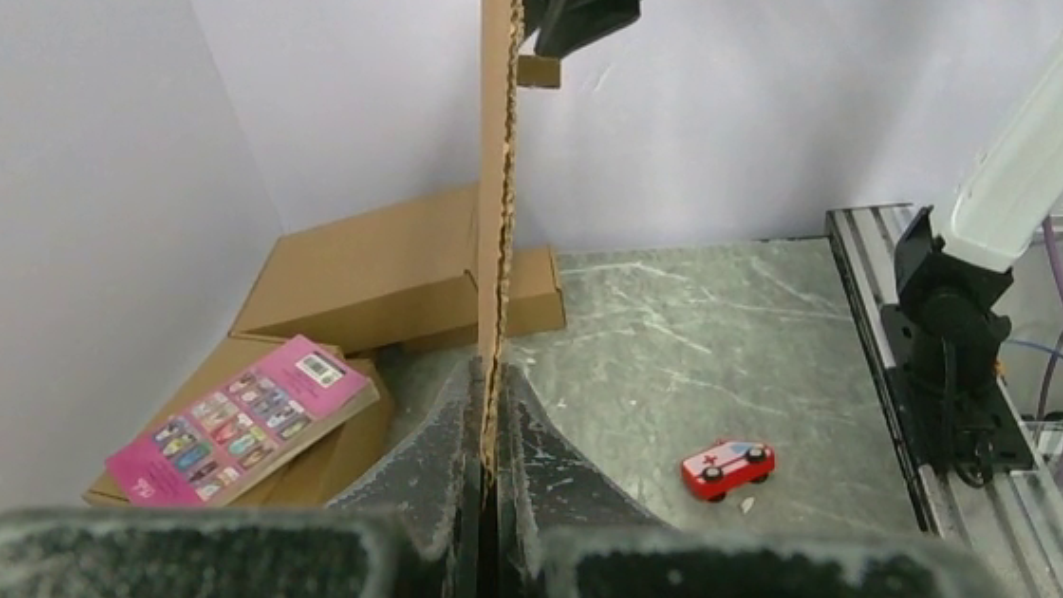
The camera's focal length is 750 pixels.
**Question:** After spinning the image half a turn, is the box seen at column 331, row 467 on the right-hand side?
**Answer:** yes

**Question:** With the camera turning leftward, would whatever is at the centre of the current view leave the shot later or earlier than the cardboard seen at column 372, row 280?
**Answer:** earlier

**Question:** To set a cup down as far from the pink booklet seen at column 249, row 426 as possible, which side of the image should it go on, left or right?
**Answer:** right

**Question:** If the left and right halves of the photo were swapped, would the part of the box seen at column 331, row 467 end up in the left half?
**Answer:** no

